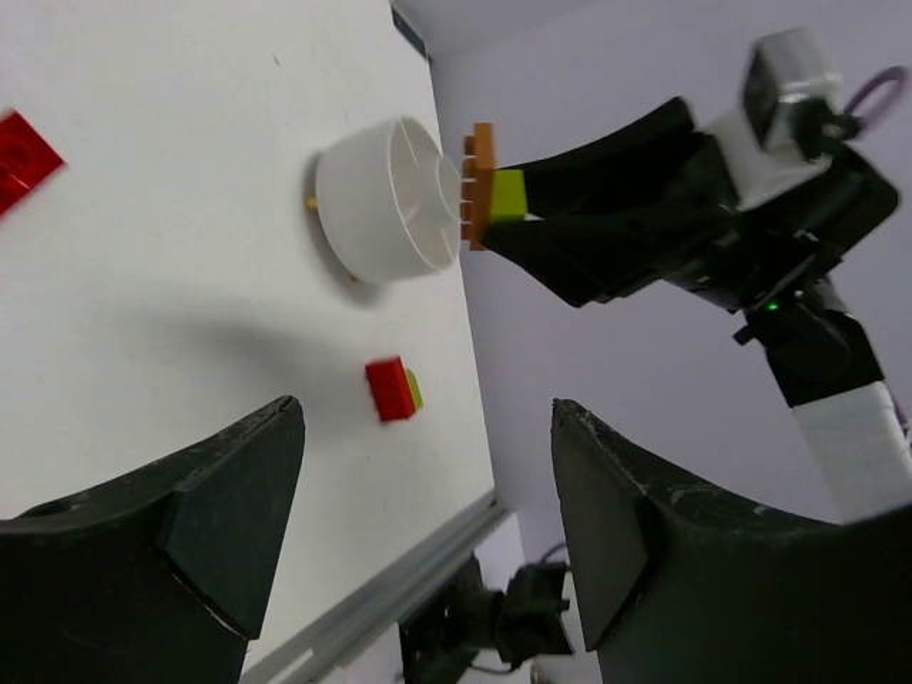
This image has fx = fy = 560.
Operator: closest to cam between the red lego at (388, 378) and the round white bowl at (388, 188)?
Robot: The round white bowl.
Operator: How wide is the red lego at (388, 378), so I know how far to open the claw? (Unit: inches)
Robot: 1.4 in.
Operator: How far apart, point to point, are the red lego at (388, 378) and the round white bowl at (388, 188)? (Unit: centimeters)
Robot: 18.7 cm.
